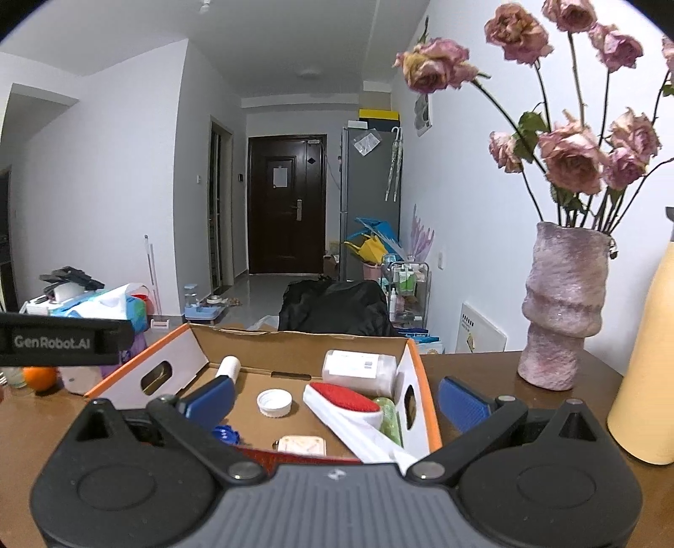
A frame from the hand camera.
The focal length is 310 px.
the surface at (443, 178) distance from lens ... 5 feet.
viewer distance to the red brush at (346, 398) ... 1 foot.
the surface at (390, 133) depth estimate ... 9 feet.
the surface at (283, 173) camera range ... 14 feet.
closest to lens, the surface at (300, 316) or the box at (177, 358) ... The box at (177, 358).
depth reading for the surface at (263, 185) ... 14 feet.
